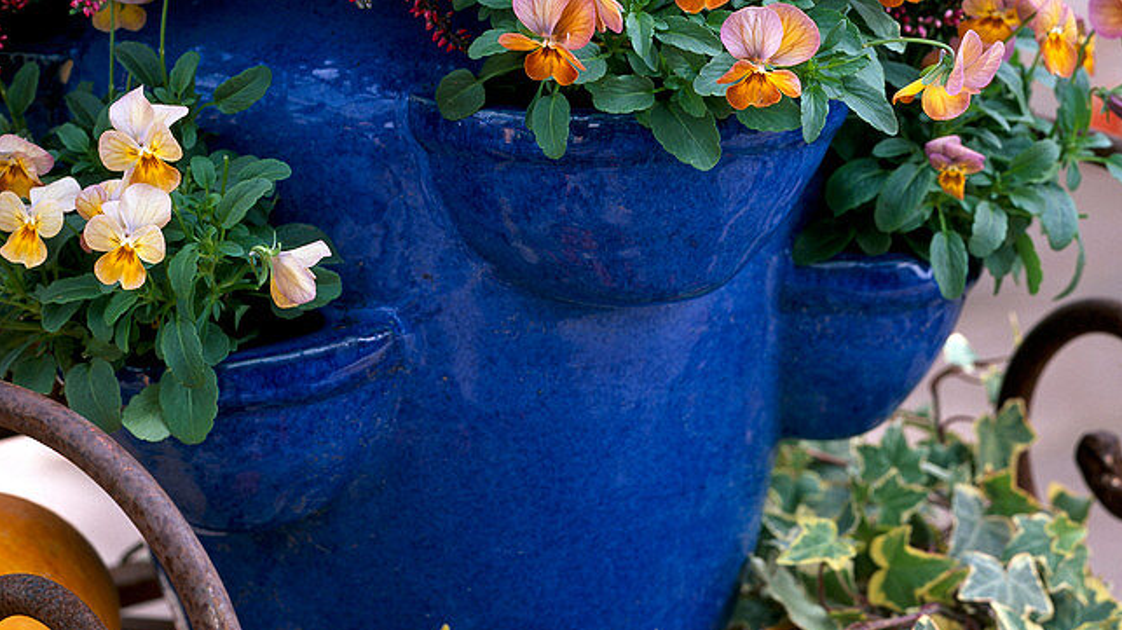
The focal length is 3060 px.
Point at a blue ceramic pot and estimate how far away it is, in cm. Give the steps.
Location: (506, 363)
Edges: (91, 41), (744, 555)
Span in pixels = √((744 - 91)² + (555 - 41)²) = 831 px
True span ≈ 24.8 cm
Distance from the camera = focal length · true span / span in pixels = 3060 · 24.8 / 831 = 91.3 cm
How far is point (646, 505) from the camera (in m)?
0.938
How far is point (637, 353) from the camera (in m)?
0.918
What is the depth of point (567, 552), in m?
0.931
